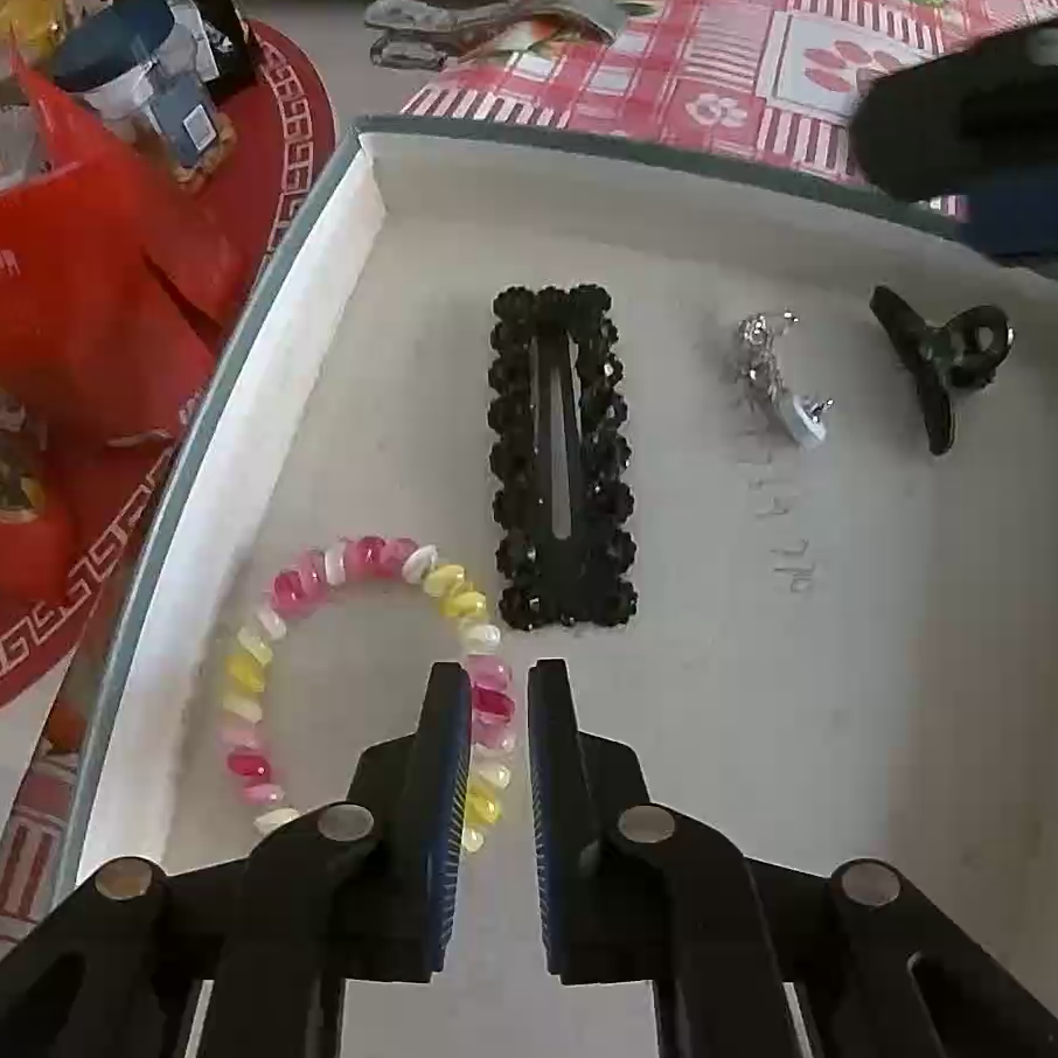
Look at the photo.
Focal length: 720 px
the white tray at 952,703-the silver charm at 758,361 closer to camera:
The white tray
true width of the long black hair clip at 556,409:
3 centimetres
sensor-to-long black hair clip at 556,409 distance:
15 centimetres
